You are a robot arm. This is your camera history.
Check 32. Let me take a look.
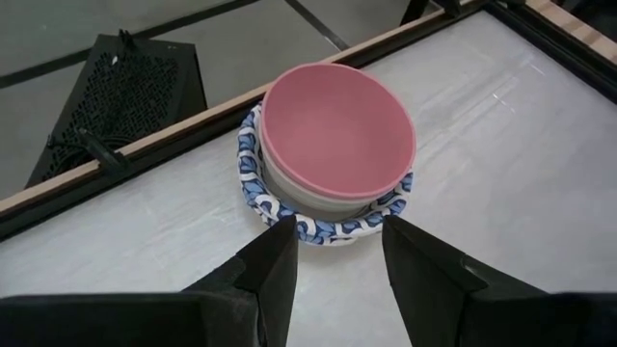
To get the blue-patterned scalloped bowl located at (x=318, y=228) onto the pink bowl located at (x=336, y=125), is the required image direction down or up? Up
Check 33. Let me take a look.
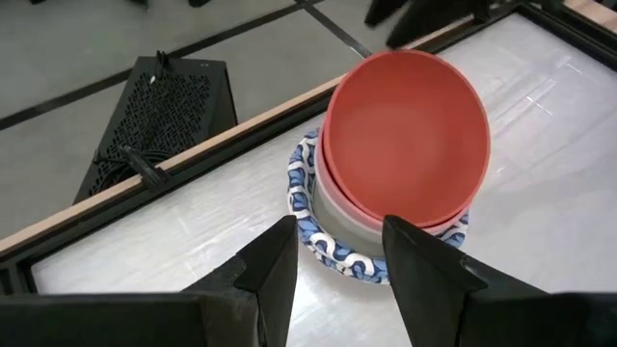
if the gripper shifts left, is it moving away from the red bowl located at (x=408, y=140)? Yes
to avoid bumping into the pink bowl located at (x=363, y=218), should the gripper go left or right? Left
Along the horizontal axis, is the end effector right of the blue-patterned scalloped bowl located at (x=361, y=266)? No
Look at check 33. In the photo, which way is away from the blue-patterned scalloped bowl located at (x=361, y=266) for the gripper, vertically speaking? Up
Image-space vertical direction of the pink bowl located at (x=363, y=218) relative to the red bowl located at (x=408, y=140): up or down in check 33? Down
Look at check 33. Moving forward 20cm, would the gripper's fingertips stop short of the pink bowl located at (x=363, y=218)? No
